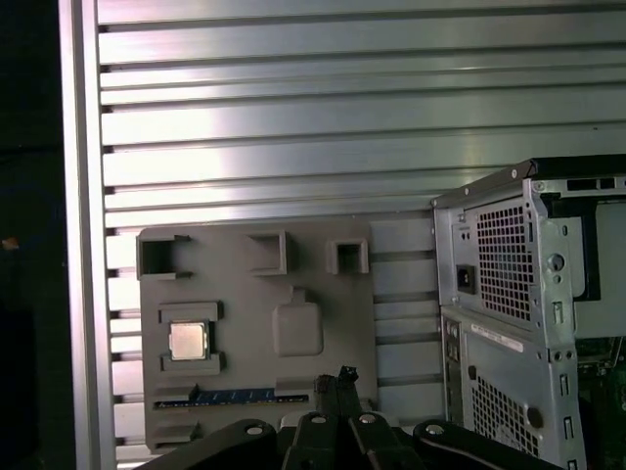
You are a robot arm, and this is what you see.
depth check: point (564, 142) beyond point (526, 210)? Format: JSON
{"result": true}
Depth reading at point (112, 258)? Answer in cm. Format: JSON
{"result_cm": 37.3}
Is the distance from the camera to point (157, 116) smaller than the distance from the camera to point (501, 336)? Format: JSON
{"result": false}
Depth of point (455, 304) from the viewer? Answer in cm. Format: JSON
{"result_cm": 35.8}
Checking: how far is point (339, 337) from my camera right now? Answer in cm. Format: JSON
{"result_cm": 36.7}
